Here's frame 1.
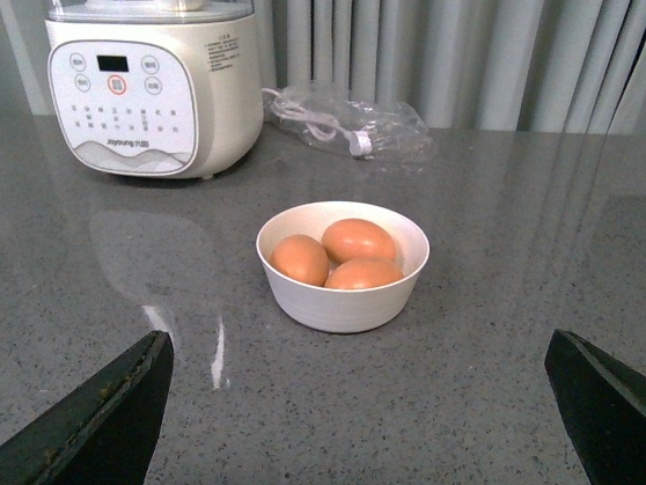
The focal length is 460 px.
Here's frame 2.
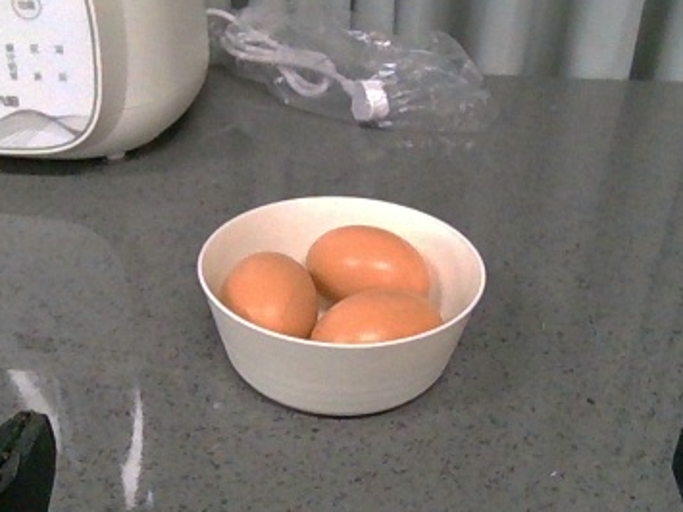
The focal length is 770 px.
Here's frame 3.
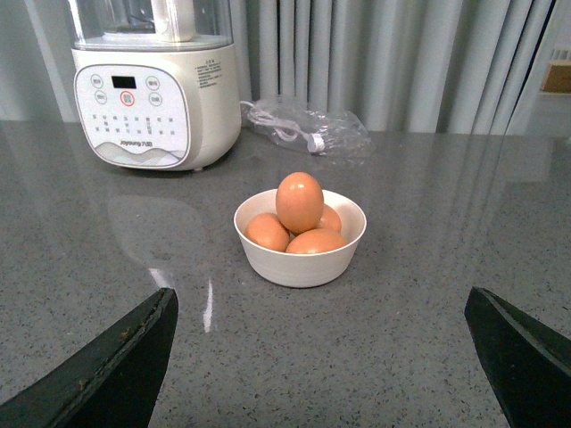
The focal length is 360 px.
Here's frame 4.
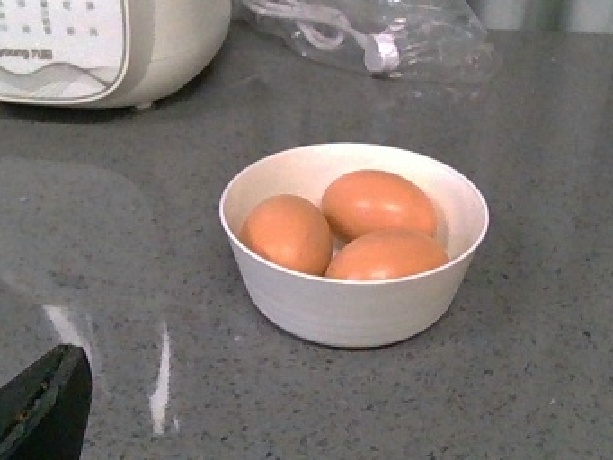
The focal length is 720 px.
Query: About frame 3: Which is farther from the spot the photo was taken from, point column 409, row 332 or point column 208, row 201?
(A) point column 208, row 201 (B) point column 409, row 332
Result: A
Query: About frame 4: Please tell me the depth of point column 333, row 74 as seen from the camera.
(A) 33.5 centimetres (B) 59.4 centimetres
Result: B
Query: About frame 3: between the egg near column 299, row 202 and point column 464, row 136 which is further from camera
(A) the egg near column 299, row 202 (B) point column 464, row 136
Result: B
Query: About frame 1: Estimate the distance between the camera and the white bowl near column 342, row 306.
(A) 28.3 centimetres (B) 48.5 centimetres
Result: A
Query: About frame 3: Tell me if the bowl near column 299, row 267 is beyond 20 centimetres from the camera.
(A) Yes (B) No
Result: A
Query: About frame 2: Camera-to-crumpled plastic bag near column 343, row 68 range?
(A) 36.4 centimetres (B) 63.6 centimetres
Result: B
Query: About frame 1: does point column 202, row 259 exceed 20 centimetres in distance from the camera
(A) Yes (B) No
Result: A
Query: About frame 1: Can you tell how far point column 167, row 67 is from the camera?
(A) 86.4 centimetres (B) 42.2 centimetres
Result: B
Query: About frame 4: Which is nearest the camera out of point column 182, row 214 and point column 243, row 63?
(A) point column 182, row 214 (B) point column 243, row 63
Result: A
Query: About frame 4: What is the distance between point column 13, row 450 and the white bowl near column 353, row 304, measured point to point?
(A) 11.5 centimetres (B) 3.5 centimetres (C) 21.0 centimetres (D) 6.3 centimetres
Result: C
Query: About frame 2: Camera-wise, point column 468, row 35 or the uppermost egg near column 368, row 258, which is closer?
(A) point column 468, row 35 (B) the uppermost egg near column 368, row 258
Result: B
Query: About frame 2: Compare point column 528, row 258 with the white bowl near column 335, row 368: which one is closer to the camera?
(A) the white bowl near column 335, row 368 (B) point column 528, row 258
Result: A
